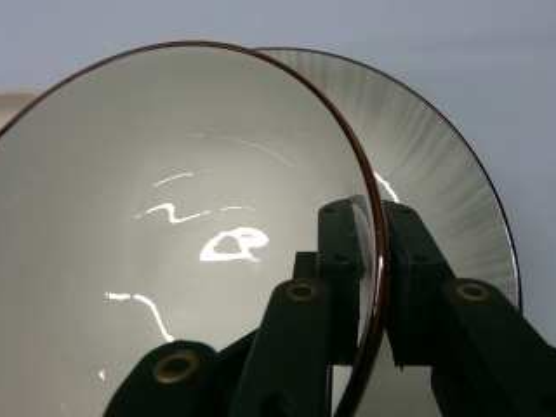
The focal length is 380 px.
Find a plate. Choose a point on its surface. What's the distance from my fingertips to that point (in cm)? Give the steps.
Where the fingertips would meet: pixel (361, 230), depth ≈ 11.2 cm
Plate: pixel (449, 174), depth ≈ 12.8 cm
Ahead = object depth - fingertip depth = 12.8 - 11.2 = 1.6 cm
Right of the fingertips ≈ 3.1 cm
Down from the fingertips ≈ -1.8 cm
Straight-line distance = sqrt(ahead^2 + right^2 + down^2) = sqrt(1.6^2 + 3.1^2 + (-1.8)^2) = 3.9 cm
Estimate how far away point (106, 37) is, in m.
0.206
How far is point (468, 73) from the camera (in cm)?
16.1
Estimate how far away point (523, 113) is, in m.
0.151
